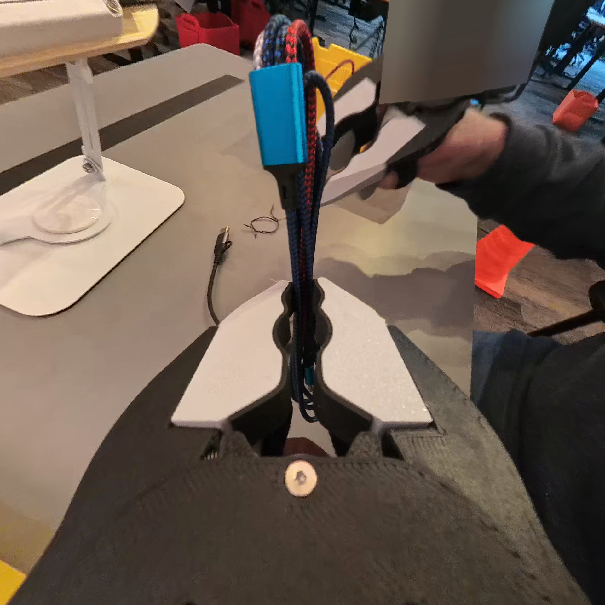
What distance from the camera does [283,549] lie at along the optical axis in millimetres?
41

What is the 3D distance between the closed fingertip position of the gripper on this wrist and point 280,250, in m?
0.20

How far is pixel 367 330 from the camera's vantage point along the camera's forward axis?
92 mm

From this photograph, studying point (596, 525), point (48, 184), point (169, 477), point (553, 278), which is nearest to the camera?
point (169, 477)

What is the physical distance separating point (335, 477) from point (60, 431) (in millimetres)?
253

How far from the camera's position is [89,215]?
0.968ft

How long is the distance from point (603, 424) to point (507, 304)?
4.768 ft

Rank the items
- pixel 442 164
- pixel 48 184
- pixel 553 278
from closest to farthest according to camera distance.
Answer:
pixel 442 164 → pixel 48 184 → pixel 553 278

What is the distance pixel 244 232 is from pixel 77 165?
244 mm

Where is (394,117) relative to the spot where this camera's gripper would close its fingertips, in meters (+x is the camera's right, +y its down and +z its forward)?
(0.073, -0.137, 0.059)

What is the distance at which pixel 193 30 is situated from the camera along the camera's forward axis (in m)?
1.95

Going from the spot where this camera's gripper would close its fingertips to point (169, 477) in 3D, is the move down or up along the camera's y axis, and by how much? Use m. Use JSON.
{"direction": "down", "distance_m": 0.044}

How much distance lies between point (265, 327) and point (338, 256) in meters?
0.27

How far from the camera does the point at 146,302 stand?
264mm

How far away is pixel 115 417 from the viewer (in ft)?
0.68

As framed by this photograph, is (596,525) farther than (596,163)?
No

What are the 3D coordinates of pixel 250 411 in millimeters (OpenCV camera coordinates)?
(-13, 28, 65)

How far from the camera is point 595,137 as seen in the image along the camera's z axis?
9.876 ft

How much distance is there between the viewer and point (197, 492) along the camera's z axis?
0.05 m

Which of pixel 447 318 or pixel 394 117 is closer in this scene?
pixel 394 117

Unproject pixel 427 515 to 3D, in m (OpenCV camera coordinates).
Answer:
(0.022, 0.037, 0.044)

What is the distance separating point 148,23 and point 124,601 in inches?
15.23

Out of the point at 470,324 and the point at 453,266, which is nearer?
the point at 470,324

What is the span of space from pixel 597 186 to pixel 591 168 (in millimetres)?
21

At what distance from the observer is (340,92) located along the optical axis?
217mm

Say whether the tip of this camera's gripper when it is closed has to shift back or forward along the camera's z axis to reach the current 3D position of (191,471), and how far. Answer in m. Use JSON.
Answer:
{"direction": "back", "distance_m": 0.093}

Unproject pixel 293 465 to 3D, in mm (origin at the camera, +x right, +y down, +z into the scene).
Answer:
(-2, 33, 51)
